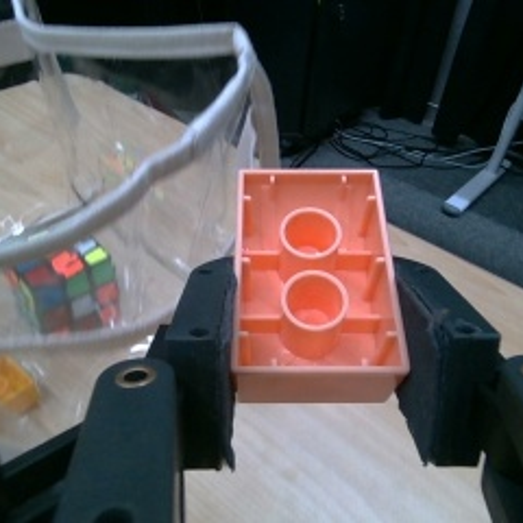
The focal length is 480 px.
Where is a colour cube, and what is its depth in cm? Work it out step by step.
Pixel: (66, 288)
Edge pixels: (21, 310), (113, 276)
Size in pixels = √((113 − 21)² + (310 − 276)²) = 98 px
Physical size ≈ 6.0 cm
Depth = focal length × physical size ÷ size in pixels = 480 × 6.0 ÷ 98 = 29.4 cm
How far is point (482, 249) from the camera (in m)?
1.50
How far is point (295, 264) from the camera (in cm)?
9.9
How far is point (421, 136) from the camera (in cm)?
205.5
